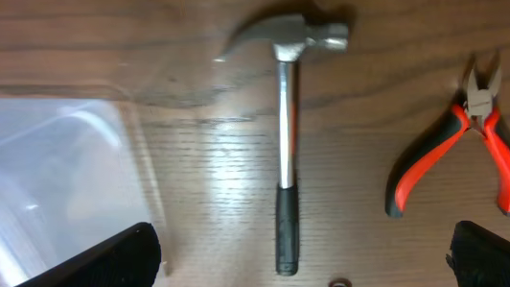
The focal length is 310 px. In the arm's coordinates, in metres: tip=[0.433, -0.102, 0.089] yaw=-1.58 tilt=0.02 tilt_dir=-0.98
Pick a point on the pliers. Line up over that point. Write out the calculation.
Pliers: at (473, 113)
Where the gripper would land: (297, 125)
Gap right in the image ≈ 0.098 m
Gap up in the image ≈ 0.010 m
Image right, in the arm's axes = (cos(yaw), sin(yaw)) = (cos(-1.58), sin(-1.58)) = (-0.009, -1.000)
Image up, in the arm's axes = (-sin(yaw), cos(yaw)) = (1.000, -0.009)
Move = gap right × image right + gap up × image up = 0.098 × (-0.009, -1.000) + 0.010 × (1.000, -0.009) = (0.009, -0.098) m
New position = tip + move = (0.433, -0.102) + (0.009, -0.098) = (0.442, -0.200) m
Distance to move = √(0.009² + (-0.098)²) = 0.098 m
Lined up before moving (within 0.02 m)? 0.098 ≥ 0.02, so no
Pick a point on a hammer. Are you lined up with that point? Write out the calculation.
Hammer: at (286, 30)
Where the gripper would land: (297, 125)
Gap right in the image ≈ -0.006 m
Gap up in the image ≈ 0.054 m
Image right, in the arm's axes = (cos(yaw), sin(yaw)) = (cos(-1.58), sin(-1.58)) = (-0.009, -1.000)
Image up, in the arm's axes = (-sin(yaw), cos(yaw)) = (1.000, -0.009)
Move = gap right × image right + gap up × image up = -0.006 × (-0.009, -1.000) + 0.054 × (1.000, -0.009) = (0.054, 0.006) m
New position = tip + move = (0.433, -0.102) + (0.054, 0.006) = (0.487, -0.096) m
Distance to move = √(0.054² + 0.006²) = 0.054 m
Lined up (within 0.02 m)? 0.054 ≥ 0.02, so no
